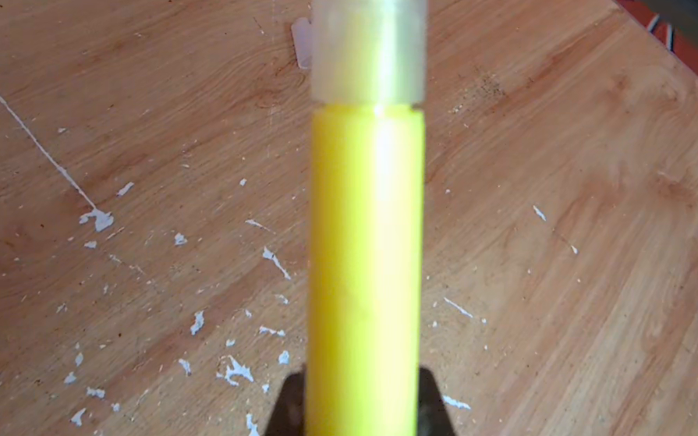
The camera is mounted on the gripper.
Could you estimate how far the point at [164, 67] is from the camera? Answer: 13.7 inches
Note to self: check how much farther the point at [5, 8] is from the camera than the point at [30, 261]. Answer: 1.7 inches
Not the pixel distance, the real one: how far is the point at [5, 8] from the point at [532, 85]? Answer: 16.2 inches
